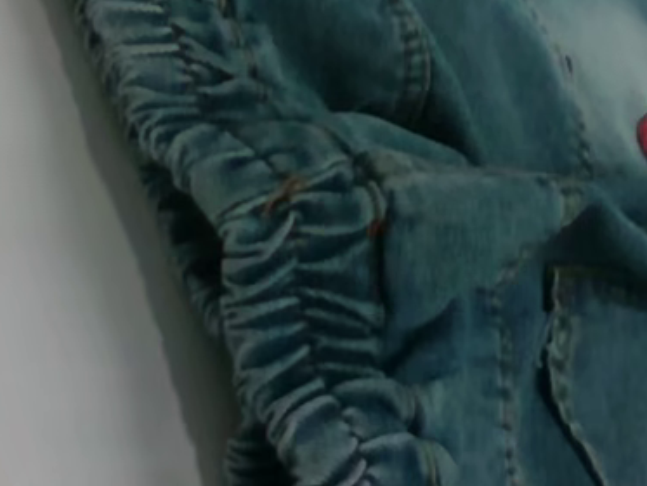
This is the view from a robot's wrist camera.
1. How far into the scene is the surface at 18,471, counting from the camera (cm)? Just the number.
21.5
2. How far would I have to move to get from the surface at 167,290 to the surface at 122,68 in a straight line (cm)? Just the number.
5.6
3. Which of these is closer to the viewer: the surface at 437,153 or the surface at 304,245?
surface at 304,245
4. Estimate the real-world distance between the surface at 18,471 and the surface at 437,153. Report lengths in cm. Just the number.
15.5
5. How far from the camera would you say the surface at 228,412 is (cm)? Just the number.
25.9
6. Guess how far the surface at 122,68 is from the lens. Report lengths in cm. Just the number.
25.4
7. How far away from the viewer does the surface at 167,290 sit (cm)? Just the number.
26.0
